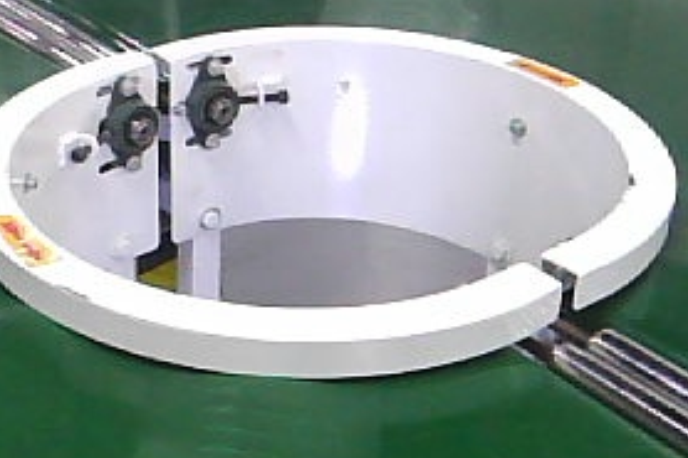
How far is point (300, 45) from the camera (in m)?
1.36
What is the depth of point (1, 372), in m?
0.87
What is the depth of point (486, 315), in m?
0.87
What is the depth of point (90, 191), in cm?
128.6
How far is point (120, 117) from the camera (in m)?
1.26
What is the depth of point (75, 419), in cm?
82.3
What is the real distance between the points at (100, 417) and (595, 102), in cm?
64.2
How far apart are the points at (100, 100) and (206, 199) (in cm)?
21.2
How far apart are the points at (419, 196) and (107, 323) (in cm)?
60.9
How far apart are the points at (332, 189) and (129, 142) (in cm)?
28.4
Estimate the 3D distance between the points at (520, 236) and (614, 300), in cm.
35.7
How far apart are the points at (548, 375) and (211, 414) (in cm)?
25.2
